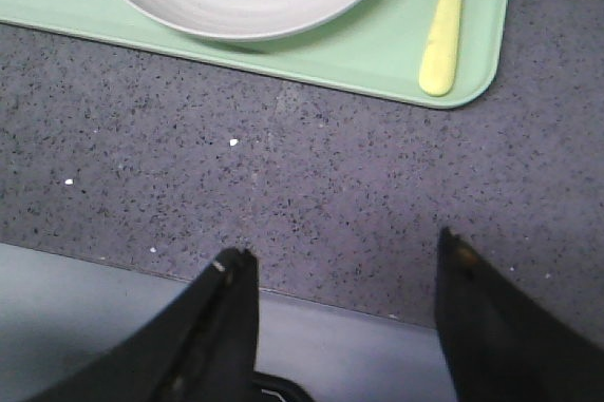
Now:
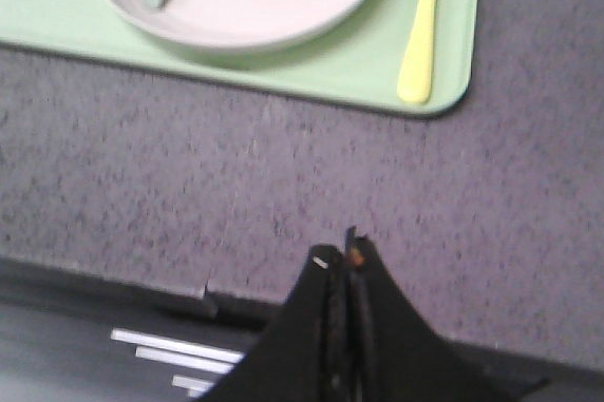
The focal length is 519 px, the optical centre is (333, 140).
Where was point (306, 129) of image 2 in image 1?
[323, 119]
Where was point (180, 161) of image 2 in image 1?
[196, 153]
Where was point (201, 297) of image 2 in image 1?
hidden
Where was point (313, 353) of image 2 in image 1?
on the gripper
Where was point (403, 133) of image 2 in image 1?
[423, 125]
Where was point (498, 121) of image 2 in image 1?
[524, 111]
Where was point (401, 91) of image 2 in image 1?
[423, 82]
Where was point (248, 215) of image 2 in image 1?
[266, 213]
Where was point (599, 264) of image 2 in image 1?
out of view
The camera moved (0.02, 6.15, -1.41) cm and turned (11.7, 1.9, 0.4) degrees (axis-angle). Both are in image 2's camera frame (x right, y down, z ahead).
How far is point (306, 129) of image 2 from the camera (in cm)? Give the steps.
Same point in image 1: (323, 119)
Lens distortion: small
With the camera's turn undone = (323, 119) rotated by (-11.7, -1.9, -0.4) degrees = (306, 226)
Parallax in y = 226 - 129 = 97 px
Pixels from centre = 226 - 140 = 86 px
Depth = (focal length * move down - pixels from centre * move ahead) / parallax = (519 * 6.15 - 86 * (-1.41)) / 97 = (3191.85 - (-121.26)) / 97 = 3313.11 / 97 = 34.2 cm
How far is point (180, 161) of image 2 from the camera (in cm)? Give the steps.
Same point in image 1: (196, 153)
Lens distortion: small
With the camera's turn undone = (196, 153) rotated by (-11.7, -1.9, -0.4) degrees = (174, 263)
Parallax in y = 263 - 161 = 102 px
Pixels from centre = 263 - 140 = 123 px
Depth = (focal length * move down - pixels from centre * move ahead) / parallax = (519 * 6.15 - 123 * (-1.41)) / 102 = (3191.85 - (-173.43)) / 102 = 3365.28 / 102 = 33.0 cm
